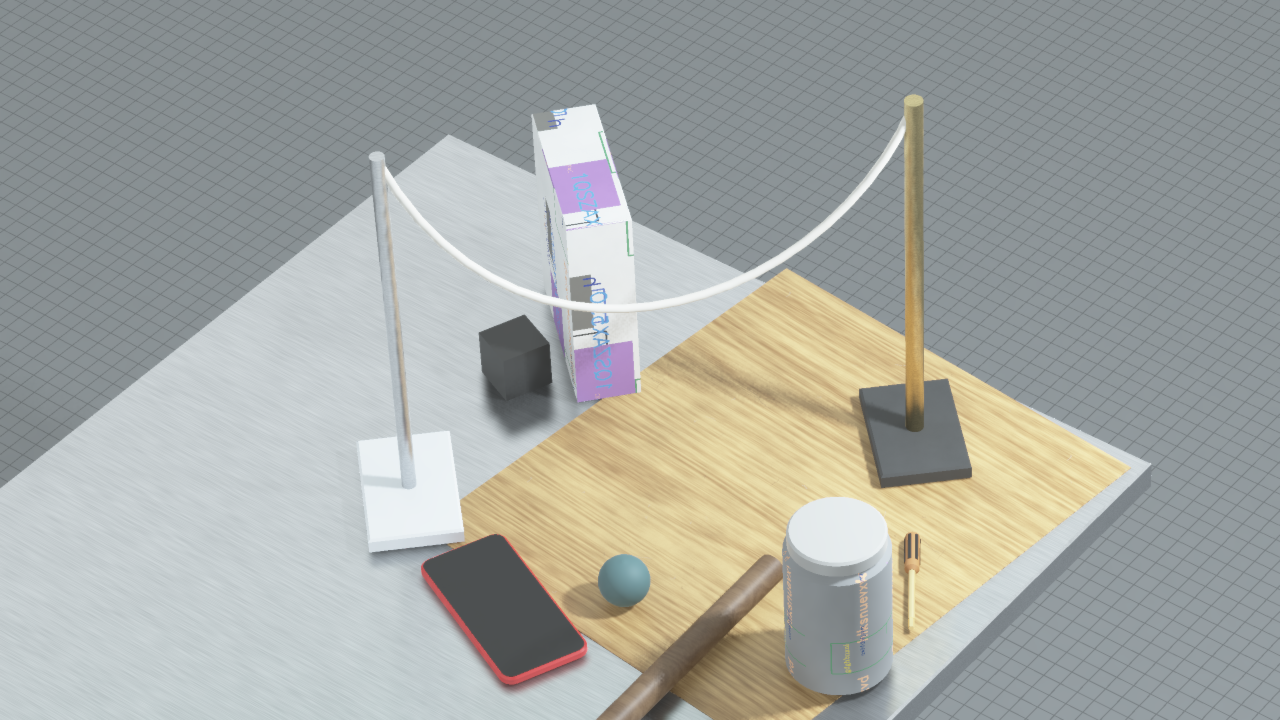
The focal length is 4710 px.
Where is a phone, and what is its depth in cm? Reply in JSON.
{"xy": [504, 609], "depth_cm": 380.7}
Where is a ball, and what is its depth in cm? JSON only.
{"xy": [624, 580], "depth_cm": 378.6}
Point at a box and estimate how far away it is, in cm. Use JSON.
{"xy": [586, 251], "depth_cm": 390.0}
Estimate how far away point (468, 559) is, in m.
3.853
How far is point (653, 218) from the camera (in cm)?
525.3
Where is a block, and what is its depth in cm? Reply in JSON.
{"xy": [515, 357], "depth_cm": 398.8}
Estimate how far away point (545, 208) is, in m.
4.010
